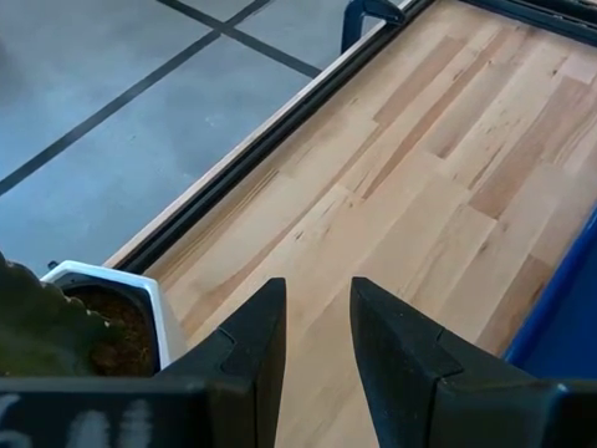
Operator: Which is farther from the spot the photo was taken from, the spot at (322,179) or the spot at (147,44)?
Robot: The spot at (147,44) is further.
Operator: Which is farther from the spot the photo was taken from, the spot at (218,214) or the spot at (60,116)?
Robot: The spot at (60,116) is further.
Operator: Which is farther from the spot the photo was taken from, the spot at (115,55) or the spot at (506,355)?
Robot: The spot at (115,55) is further.
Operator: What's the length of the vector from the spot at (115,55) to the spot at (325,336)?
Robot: They're about 216.9 cm apart.
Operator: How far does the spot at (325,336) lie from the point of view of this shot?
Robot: 40.8 cm, roughly.
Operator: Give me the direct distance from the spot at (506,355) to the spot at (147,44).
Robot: approx 226.3 cm
